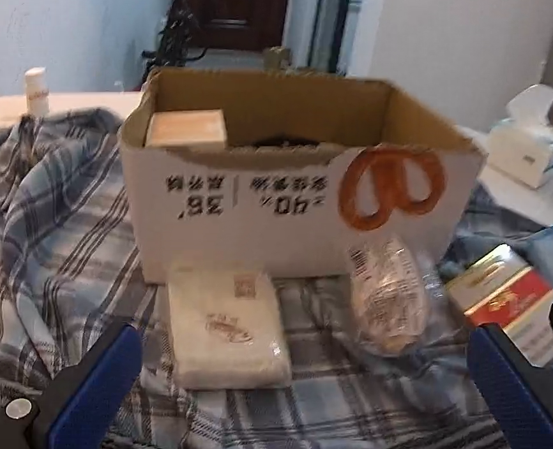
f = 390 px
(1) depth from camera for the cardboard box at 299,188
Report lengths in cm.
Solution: 21.1
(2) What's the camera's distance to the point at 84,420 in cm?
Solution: 7.2
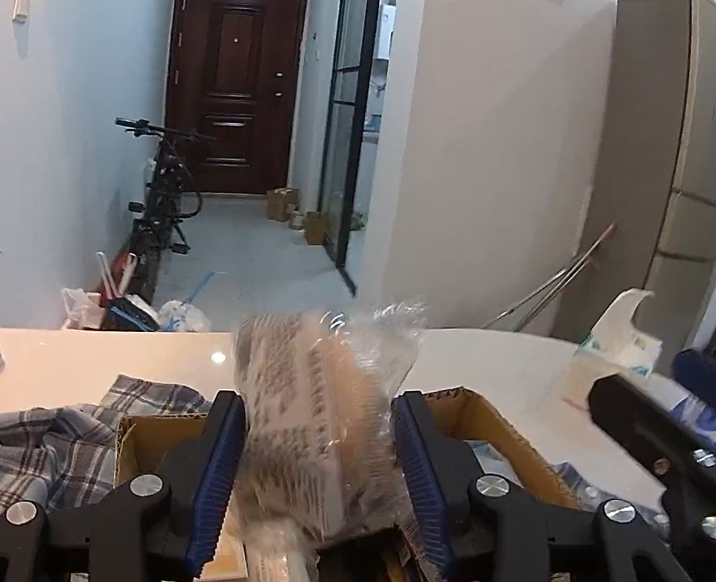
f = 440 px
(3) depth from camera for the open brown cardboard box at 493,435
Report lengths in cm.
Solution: 24.3
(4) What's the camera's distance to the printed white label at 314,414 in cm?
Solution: 11.6
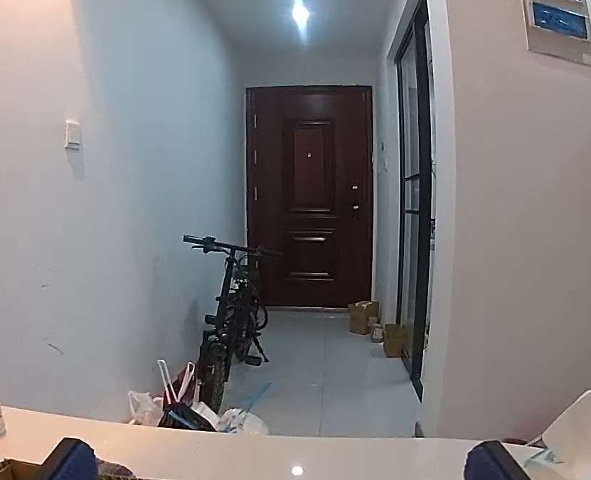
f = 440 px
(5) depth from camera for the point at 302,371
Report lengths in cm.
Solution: 263.7
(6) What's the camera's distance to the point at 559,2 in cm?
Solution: 133.5
